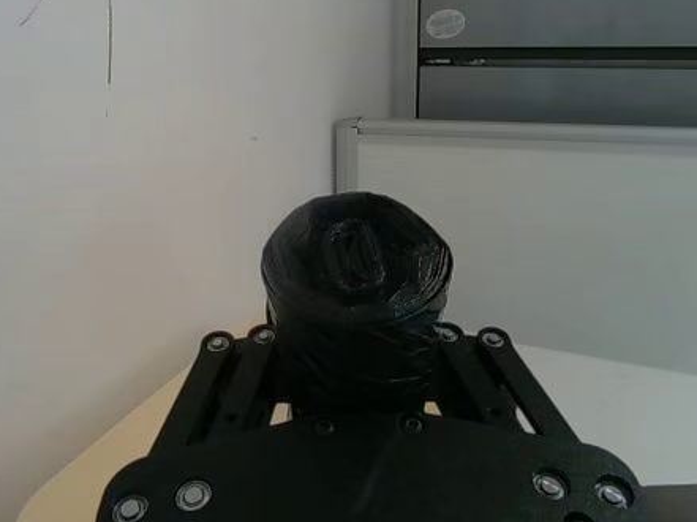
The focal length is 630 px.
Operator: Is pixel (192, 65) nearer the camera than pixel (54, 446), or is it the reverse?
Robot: Pixel (54, 446)
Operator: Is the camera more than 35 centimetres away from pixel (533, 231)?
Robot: Yep
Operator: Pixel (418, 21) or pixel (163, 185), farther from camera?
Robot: Pixel (418, 21)
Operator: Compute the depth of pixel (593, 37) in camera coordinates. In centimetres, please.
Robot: 93.2 centimetres
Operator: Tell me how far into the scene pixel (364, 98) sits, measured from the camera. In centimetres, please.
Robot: 94.4 centimetres
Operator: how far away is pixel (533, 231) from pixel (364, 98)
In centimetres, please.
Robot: 33.3 centimetres
